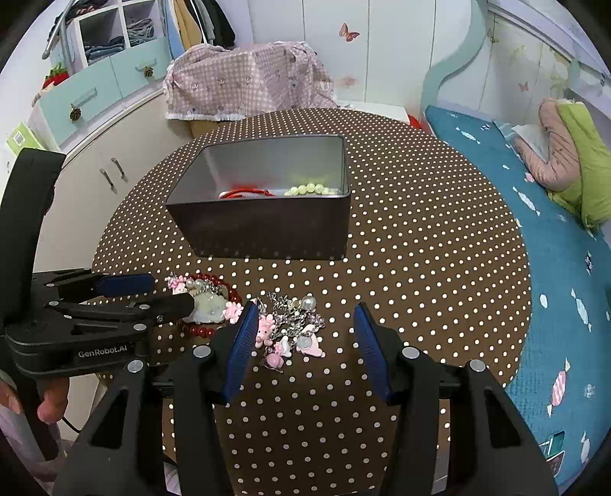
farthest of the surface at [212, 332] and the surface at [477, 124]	the surface at [477, 124]
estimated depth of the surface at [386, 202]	23.8 centimeters
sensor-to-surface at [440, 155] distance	29.5 centimeters
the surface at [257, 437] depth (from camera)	11.5 centimeters
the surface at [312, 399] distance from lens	13.1 centimeters
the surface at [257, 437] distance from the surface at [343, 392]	6.5 centimeters
